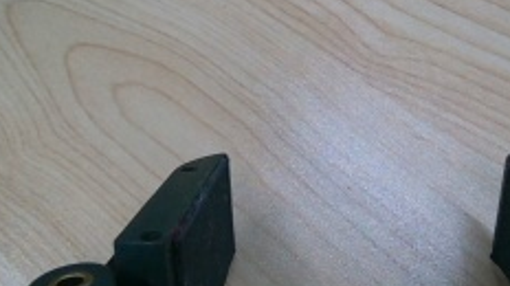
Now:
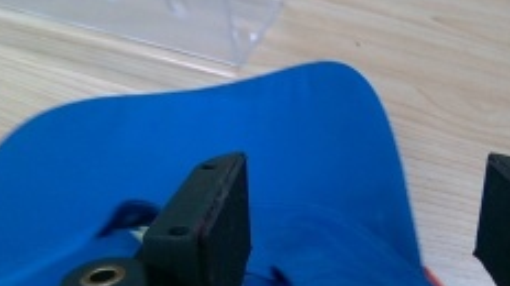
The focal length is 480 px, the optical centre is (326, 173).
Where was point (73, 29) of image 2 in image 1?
out of view
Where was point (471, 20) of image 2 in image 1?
out of view
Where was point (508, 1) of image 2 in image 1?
out of view
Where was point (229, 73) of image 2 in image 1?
out of view
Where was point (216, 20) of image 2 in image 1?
out of view
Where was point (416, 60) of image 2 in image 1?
out of view
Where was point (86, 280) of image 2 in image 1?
on the gripper
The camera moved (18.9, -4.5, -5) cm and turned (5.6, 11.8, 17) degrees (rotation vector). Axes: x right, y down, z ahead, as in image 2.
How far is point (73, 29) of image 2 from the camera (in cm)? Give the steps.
In image 1: out of view, so can't triangulate
Depth by eye ≈ 26.1 cm
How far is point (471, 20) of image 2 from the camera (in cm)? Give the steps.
In image 1: out of view, so can't triangulate
Depth by eye ≈ 28.0 cm
